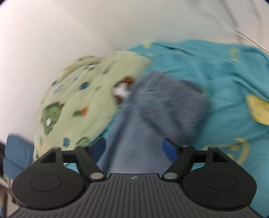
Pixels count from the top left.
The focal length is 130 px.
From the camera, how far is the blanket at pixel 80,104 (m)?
0.509 m

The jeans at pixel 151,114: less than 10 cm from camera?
no

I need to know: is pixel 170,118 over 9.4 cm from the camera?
yes

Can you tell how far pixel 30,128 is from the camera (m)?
0.883 m

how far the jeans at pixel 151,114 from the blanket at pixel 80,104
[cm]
39.1 cm

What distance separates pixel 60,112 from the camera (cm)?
53.1 cm

